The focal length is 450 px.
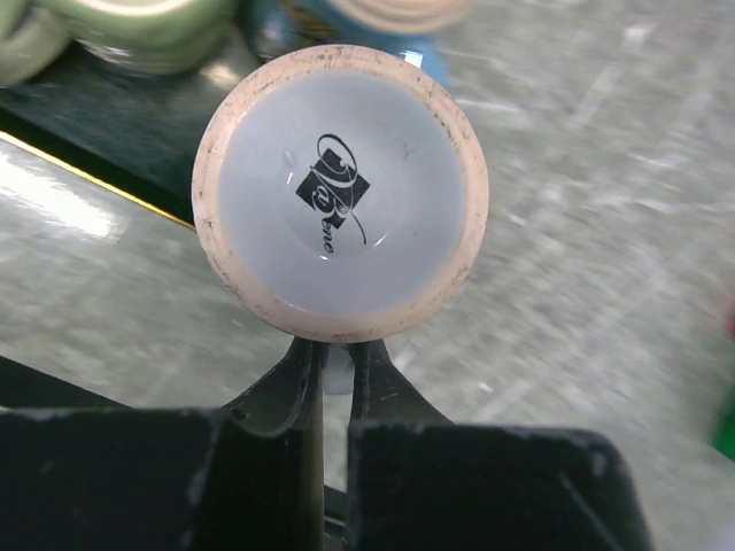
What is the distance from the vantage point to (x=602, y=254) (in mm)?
383

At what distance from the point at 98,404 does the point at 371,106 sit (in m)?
0.270

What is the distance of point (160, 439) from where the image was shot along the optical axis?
0.109ft

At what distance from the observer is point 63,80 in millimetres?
221

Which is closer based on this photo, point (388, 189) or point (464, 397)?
point (388, 189)

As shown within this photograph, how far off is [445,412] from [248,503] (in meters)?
0.351

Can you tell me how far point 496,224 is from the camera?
337 mm

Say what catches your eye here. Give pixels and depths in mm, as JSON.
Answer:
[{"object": "tray", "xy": [92, 133], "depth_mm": 231}, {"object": "mug", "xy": [340, 189], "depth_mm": 102}]

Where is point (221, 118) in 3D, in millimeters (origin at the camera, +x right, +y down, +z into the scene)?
(-31, -35, 97)

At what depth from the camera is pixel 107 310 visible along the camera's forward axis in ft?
0.859

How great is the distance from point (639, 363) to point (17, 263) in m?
0.511

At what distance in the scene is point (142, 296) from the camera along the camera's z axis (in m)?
0.266

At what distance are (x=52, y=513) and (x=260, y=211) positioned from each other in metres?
0.078

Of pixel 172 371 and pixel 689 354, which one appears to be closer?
pixel 172 371

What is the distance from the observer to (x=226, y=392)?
302 mm

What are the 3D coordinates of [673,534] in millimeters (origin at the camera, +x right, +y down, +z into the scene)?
(391, 325, 565)

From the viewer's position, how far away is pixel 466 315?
352 millimetres
